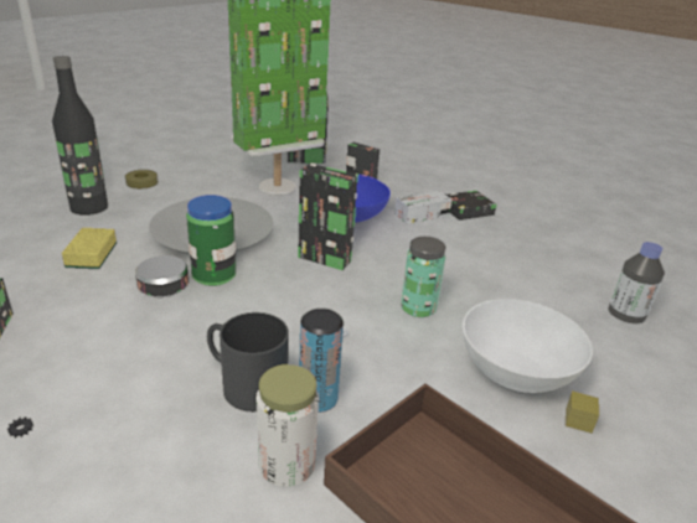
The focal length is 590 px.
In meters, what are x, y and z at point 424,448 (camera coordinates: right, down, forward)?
(0.093, 0.227, 0.712)

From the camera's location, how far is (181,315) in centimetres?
91.1

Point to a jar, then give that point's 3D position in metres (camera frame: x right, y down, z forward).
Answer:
(287,424), at (-0.063, 0.167, 0.596)

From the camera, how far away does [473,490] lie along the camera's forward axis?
0.664m

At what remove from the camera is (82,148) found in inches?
43.60

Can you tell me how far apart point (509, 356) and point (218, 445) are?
1.437ft

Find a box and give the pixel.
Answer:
(362, 160)

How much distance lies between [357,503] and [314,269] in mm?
503

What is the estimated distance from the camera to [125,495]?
2.064 ft

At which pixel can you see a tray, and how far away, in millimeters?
[468, 492], 660 millimeters

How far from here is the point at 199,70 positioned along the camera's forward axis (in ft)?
7.362

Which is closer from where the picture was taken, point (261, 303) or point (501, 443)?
point (501, 443)

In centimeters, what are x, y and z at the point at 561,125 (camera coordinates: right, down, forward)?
(67.9, -43.4, 189.4)

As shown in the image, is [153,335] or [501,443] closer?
[501,443]

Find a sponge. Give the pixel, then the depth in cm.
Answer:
(89, 248), 100.5 cm

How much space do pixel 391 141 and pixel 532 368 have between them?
3.164 feet

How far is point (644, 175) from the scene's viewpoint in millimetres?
1559

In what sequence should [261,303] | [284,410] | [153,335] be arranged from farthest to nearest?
[261,303] → [153,335] → [284,410]

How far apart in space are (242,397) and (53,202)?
0.743 meters

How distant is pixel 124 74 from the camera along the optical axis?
212.0 centimetres

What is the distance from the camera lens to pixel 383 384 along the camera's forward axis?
0.807 metres
